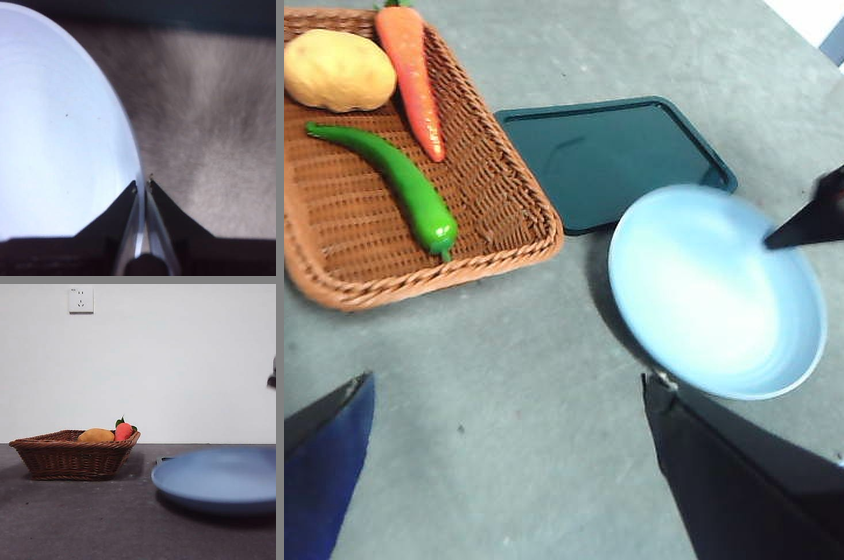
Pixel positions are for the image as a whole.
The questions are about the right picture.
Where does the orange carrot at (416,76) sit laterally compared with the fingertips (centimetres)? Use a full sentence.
The lateral move that lines the hand up with the orange carrot at (416,76) is 8.1 centimetres to the left.
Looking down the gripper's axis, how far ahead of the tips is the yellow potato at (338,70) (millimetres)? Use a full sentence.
The yellow potato at (338,70) lies ahead of the gripper tips, along the gripper axis, by 336 millimetres.
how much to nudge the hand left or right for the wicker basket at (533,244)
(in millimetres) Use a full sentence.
The side-to-side move that centers the gripper on the wicker basket at (533,244) is 15 millimetres to the right.
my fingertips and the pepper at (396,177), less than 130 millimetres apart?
no
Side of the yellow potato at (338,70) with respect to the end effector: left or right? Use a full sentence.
To bring the tool in line with the yellow potato at (338,70), nudge it left.
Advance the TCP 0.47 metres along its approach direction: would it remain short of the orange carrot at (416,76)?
no
